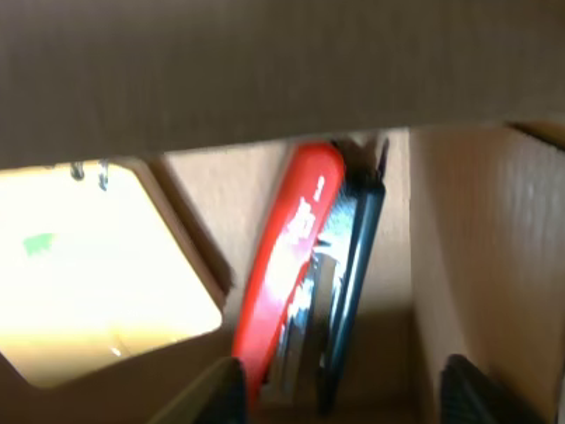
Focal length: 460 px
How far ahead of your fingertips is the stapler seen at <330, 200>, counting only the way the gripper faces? 0.050 meters ahead.
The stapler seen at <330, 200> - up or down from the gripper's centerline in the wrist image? The answer is up.
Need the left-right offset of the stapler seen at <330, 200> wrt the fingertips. For the stapler seen at <330, 200>: 0.003 meters left.
